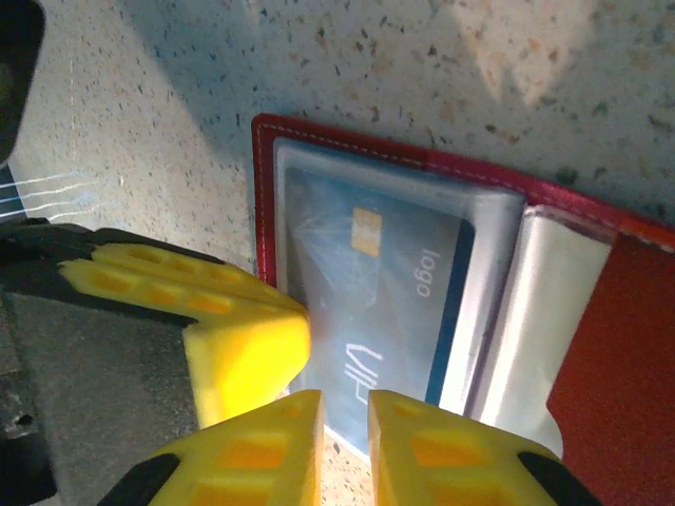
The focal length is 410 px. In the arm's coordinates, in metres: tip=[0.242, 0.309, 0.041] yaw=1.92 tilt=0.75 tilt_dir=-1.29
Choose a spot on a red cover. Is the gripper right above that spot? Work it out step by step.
Red cover: at (601, 453)
Where the gripper would land: (397, 367)
Error right in the picture ≈ 0.046 m
Error up in the picture ≈ -0.001 m
Picture right, in the arm's axes = (cos(yaw), sin(yaw)) = (cos(1.92), sin(1.92)) = (-0.342, 0.940)
Picture up, in the arm's axes = (-sin(yaw), cos(yaw)) = (-0.940, -0.342)
Move = error right * picture right + error up * picture up = 0.046 * (-0.342, 0.940) + (-0.001) * (-0.940, -0.342) = (-0.015, 0.044) m
Goal = tip + move = (0.242, 0.309) + (-0.015, 0.044) = (0.227, 0.353) m
Distance to move = sqrt((-0.015)^2 + 0.044^2) = 0.046 m
Lined up (within 0.02 m)? 0.046 >= 0.02, so no
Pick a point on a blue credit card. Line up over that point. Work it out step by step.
Blue credit card: at (378, 260)
Where the gripper would land: (397, 367)
Error right in the picture ≈ -0.007 m
Error up in the picture ≈ 0.028 m
Picture right, in the arm's axes = (cos(yaw), sin(yaw)) = (cos(1.92), sin(1.92)) = (-0.342, 0.940)
Picture up, in the arm's axes = (-sin(yaw), cos(yaw)) = (-0.940, -0.342)
Move = error right * picture right + error up * picture up = -0.007 * (-0.342, 0.940) + 0.028 * (-0.940, -0.342) = (-0.024, -0.016) m
Goal = tip + move = (0.242, 0.309) + (-0.024, -0.016) = (0.218, 0.293) m
Distance to move = sqrt((-0.024)^2 + (-0.016)^2) = 0.029 m
Lined up already (within 0.02 m)? 0.029 >= 0.02, so no
